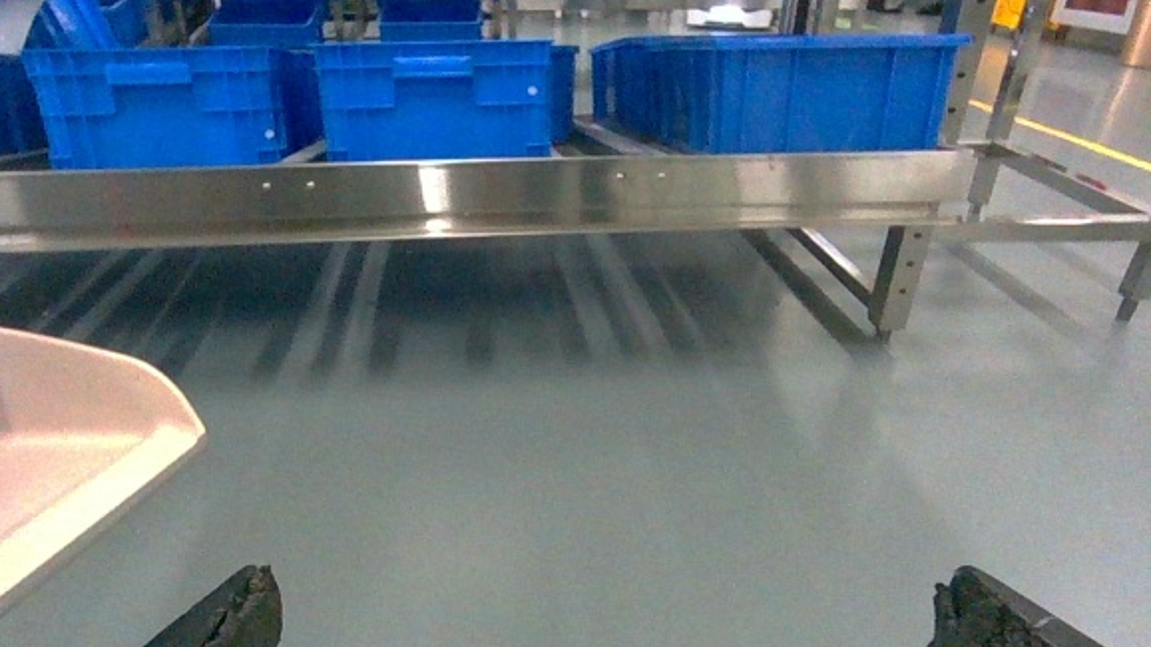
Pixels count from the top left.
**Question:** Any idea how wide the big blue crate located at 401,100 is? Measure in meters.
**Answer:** 0.144 meters

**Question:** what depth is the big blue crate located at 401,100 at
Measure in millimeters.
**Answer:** 1045 millimeters

